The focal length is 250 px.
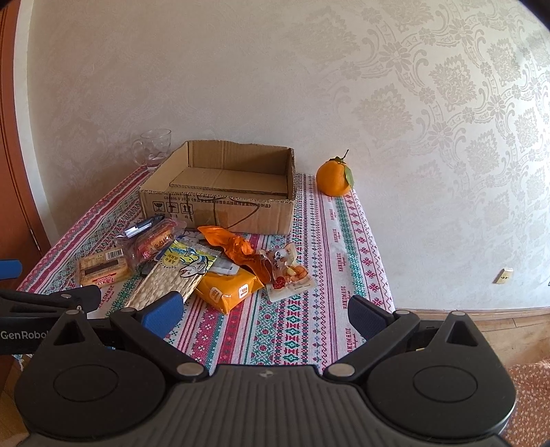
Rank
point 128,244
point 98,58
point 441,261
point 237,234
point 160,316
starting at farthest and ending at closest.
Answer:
point 441,261 > point 98,58 > point 237,234 > point 128,244 > point 160,316

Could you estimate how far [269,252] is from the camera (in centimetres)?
37.0

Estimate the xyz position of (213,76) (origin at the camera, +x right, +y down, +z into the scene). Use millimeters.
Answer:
(-127, -375, 511)

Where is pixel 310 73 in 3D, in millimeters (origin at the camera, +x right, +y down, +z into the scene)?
(96, -365, 492)

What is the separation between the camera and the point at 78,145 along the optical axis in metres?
0.628

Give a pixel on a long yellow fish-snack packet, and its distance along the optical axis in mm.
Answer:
(175, 271), 291 mm

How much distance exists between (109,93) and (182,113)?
24.5 cm

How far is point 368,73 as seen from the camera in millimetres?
471

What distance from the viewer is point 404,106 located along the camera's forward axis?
0.500 m

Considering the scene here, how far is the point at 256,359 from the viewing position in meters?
0.250

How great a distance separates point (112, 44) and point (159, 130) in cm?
30.9

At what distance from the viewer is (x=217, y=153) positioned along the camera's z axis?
0.577 m

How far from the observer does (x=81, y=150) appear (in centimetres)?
63.7

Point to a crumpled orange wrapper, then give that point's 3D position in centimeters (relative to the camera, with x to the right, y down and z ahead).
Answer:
[233, 246], at (-4.5, 1.4, 34.0)

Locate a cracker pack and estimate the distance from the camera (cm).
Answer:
(101, 268), 29.6 cm

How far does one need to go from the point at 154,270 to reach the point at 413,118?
64.0cm

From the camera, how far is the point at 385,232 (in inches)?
28.10

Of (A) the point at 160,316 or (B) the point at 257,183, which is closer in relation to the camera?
(A) the point at 160,316

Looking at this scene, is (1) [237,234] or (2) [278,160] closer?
(1) [237,234]

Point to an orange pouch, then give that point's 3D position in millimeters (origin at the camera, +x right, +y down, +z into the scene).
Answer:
(230,289), at (-42, 60, 287)

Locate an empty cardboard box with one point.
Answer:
[220, 192]

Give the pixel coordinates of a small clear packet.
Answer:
(288,275)

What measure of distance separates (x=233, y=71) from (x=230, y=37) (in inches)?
3.36
